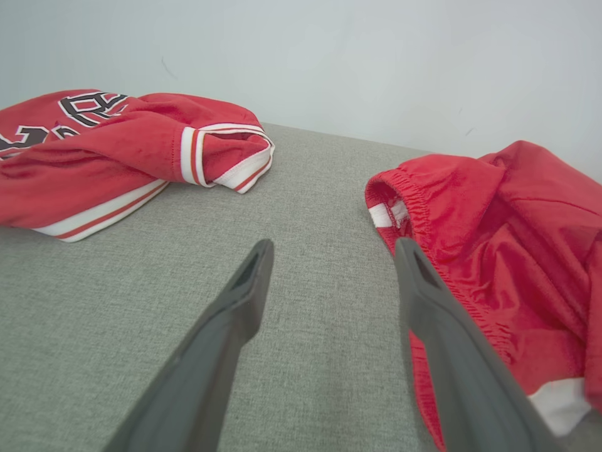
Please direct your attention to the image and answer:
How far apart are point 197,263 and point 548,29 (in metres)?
0.662

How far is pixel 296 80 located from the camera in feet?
1.891

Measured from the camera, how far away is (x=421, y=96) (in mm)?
560

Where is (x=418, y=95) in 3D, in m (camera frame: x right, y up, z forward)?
(0.222, 0.247, 0.560)

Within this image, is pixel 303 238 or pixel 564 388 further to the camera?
pixel 303 238

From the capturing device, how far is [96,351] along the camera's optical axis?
0.166 metres

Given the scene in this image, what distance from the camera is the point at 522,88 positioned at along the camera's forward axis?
1.721 ft

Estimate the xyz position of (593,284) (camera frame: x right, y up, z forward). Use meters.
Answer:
(0.170, -0.034, 0.154)

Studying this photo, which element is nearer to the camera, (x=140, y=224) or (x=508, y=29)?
(x=140, y=224)

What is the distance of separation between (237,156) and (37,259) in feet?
0.515

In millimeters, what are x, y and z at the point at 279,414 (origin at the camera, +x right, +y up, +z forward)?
(-11, -95, 149)

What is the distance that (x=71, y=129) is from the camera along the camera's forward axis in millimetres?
257

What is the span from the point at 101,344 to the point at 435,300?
17.7 centimetres

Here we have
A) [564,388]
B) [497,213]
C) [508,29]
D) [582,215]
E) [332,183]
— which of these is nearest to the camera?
[564,388]

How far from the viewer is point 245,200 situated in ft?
0.881

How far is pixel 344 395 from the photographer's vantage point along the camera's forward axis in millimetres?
155

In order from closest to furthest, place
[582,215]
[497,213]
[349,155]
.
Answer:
[582,215], [497,213], [349,155]

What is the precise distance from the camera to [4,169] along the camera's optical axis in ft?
0.729

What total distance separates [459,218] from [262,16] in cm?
50.6

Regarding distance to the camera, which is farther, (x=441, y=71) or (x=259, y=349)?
(x=441, y=71)

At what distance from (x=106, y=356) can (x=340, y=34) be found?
56.8 cm

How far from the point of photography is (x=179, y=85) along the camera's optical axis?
1.999 feet

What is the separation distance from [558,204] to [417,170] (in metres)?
0.097
